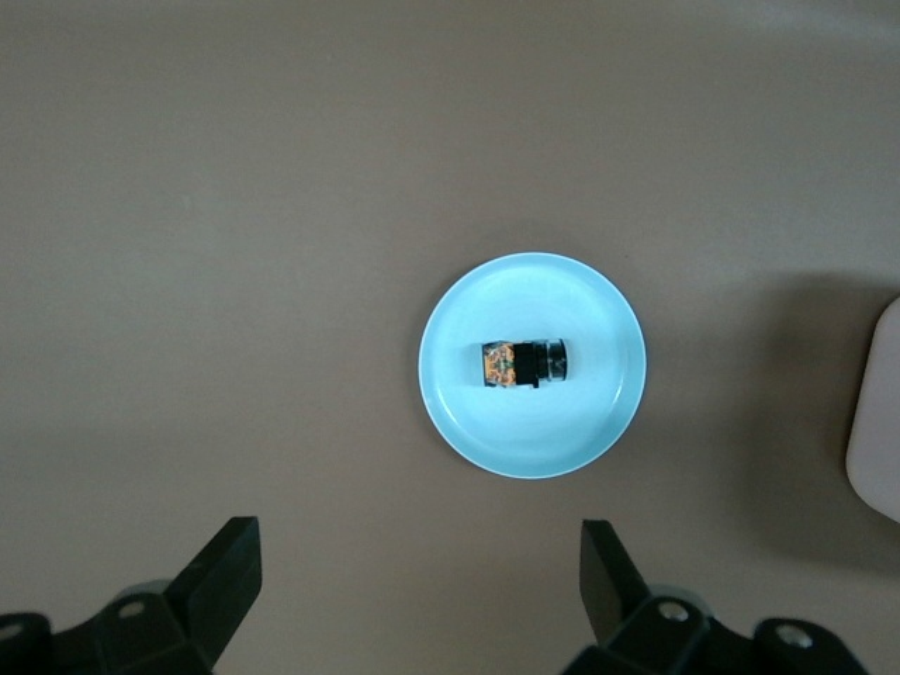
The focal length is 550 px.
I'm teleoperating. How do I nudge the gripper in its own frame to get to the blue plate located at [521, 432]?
Right by 0.066 m, down by 0.040 m and forward by 0.299 m

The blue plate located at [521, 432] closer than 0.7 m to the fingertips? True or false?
True

